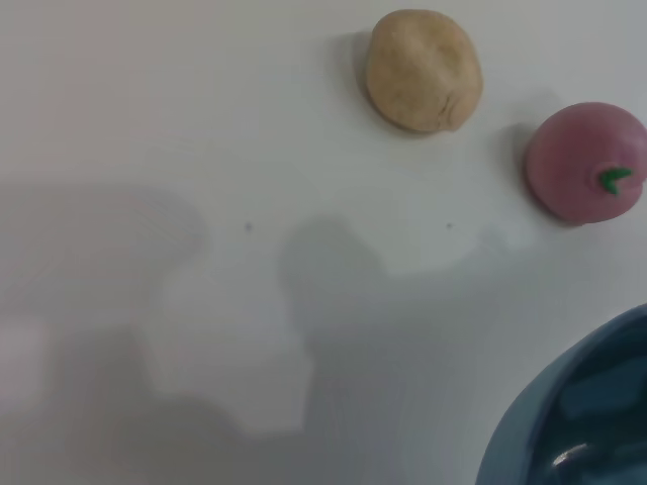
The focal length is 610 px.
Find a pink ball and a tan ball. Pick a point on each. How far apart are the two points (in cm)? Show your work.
Pink ball: pixel (586, 163), depth ≈ 32.6 cm
Tan ball: pixel (424, 69), depth ≈ 30.2 cm
Difference in the image plane ≈ 9.9 cm
Depth difference = 32.6 − 30.2 = 2.4 cm
Straight-line distance = √(difference in the image plane² + depth difference²) = √(9.9² + 2.4²) = 10.2 cm
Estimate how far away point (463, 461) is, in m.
0.272
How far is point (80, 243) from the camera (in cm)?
24.1
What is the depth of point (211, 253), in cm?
26.1
